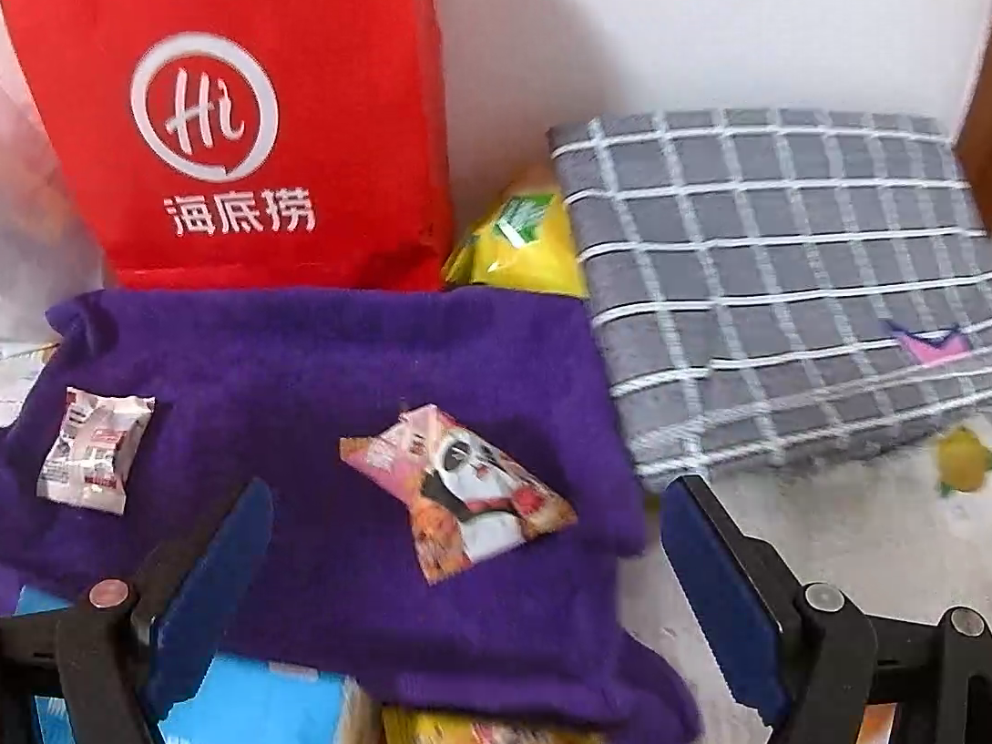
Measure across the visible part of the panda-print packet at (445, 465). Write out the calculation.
True size ≈ 7.1 cm
Edges: (407, 412), (505, 551)
Size in pixels = √((505 - 407)² + (551 - 412)²) = 170 px
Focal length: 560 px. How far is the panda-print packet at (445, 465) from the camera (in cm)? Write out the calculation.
Depth = focal length · true size / size in pixels = 560 · 7.1 / 170 = 23.4 cm
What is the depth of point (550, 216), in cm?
33.4
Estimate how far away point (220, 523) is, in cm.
8.3
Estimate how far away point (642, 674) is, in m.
0.18
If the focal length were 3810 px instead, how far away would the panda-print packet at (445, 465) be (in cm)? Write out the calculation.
Depth = focal length · true size / size in pixels = 3810 · 7.1 / 170 = 159.1 cm
